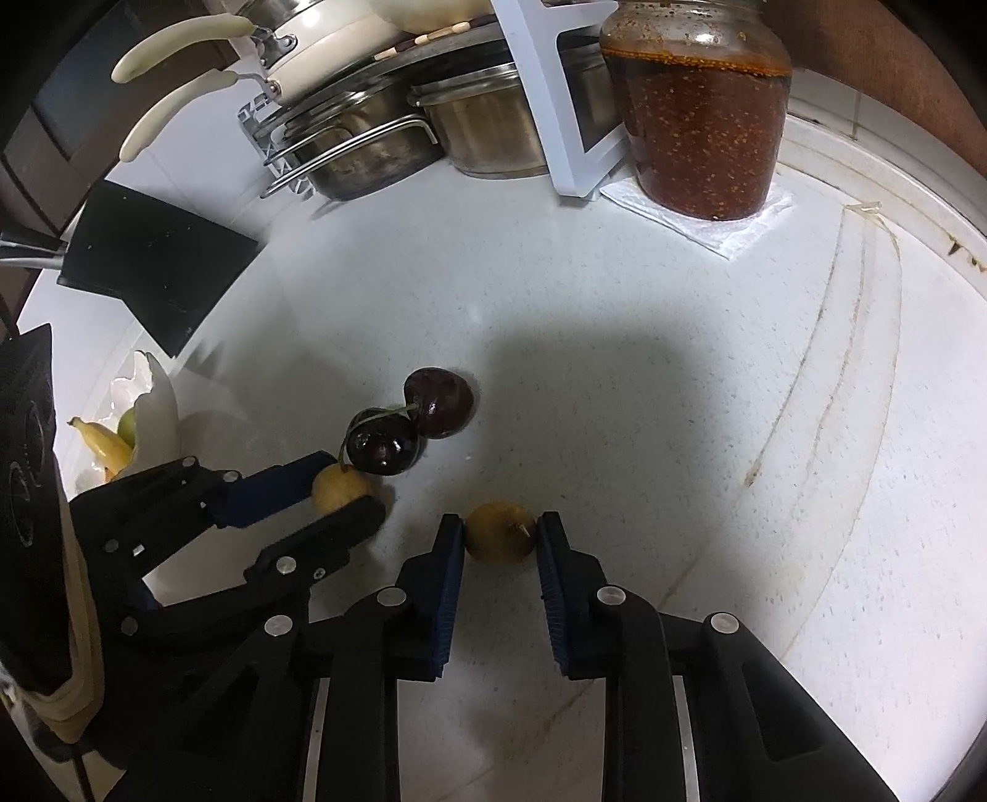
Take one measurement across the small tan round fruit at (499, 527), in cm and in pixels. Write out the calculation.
True size ~ 2.0 cm
Edge pixels: (498, 562), (501, 500)
Size in pixels = sqrt((501 - 498)**2 + (562 - 500)**2) = 62 px
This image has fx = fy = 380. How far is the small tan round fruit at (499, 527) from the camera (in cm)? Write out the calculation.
Depth = focal length * true size / size in pixels = 380 * 2.0 / 62 = 12.3 cm
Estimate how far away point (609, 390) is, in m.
0.144
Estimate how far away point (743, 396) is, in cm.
12.5
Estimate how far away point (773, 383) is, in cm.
12.3
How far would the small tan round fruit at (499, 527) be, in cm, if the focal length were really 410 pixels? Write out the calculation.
Depth = focal length * true size / size in pixels = 410 * 2.0 / 62 = 13.2 cm
